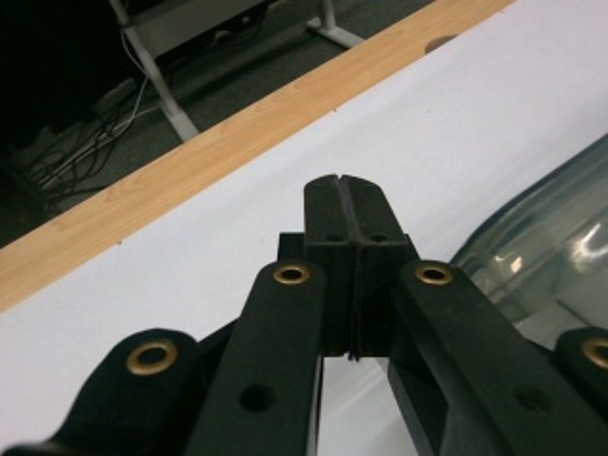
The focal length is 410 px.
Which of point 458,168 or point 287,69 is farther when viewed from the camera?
point 287,69

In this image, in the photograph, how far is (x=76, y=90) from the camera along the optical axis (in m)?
1.770

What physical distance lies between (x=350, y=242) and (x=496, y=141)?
0.246 meters

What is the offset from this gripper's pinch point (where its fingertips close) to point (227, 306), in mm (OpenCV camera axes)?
(-58, 46, 139)

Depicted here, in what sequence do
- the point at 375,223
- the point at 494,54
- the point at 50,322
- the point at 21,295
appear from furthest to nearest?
the point at 494,54, the point at 21,295, the point at 50,322, the point at 375,223

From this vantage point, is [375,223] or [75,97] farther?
[75,97]

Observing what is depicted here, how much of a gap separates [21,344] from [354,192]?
0.263m

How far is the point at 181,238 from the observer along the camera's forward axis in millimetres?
295

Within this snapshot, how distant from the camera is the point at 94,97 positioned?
1.835 metres

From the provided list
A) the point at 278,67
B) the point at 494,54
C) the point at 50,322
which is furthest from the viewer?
the point at 278,67

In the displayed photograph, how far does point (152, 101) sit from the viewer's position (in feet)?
5.797

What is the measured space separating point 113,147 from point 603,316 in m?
1.740

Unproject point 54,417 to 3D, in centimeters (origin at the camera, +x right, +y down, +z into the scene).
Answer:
(-13.9, 10.5, 23.0)

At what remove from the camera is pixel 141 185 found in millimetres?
375

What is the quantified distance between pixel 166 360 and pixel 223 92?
177.7cm

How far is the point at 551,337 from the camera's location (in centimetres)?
19.5

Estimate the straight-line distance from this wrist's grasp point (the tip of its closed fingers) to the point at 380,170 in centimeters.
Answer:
19.3

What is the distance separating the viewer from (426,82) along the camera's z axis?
0.346 metres

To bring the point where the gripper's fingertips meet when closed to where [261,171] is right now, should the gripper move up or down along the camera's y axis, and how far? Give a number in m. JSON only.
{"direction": "up", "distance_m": 0.045}

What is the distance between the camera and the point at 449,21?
436mm

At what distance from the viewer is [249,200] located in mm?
304

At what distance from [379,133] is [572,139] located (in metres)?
0.132

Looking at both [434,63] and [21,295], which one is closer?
[21,295]

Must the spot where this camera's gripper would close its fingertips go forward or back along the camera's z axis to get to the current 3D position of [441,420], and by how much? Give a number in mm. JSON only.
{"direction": "back", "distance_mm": 43}

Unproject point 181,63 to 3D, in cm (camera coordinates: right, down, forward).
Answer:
(-57.4, -77.2, 194.2)

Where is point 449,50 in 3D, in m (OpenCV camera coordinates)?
(0.131, -0.160, 0.368)

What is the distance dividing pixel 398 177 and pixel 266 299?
0.230m
